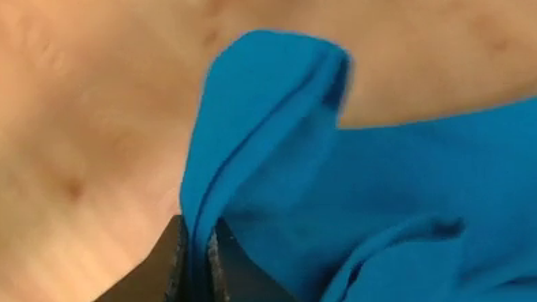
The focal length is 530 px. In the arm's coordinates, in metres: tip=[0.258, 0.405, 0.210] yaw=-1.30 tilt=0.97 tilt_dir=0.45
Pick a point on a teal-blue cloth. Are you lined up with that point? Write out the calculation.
Teal-blue cloth: pixel (251, 147)
Going straight down, the gripper lands at: (279, 214)
Offset right in the image: about 0.016 m (measured in the arm's xy plane; from this camera angle, the point appears left of the landing spot)
Offset up in the image: about 0.023 m
Image right, in the arm's axes = (cos(yaw), sin(yaw)) = (cos(-1.30), sin(-1.30)) = (0.267, -0.964)
Image up, in the arm's axes = (-sin(yaw), cos(yaw)) = (0.964, 0.267)
Move = offset right * image right + offset up * image up = 0.016 * (0.267, -0.964) + 0.023 * (0.964, 0.267) = (0.026, -0.009) m
New position = tip + move = (0.258, 0.405) + (0.026, -0.009) = (0.284, 0.396) m
Distance to move = sqrt(0.026^2 + (-0.009)^2) = 0.028 m
Lined up (within 0.02 m)? 0.028 >= 0.02, so no
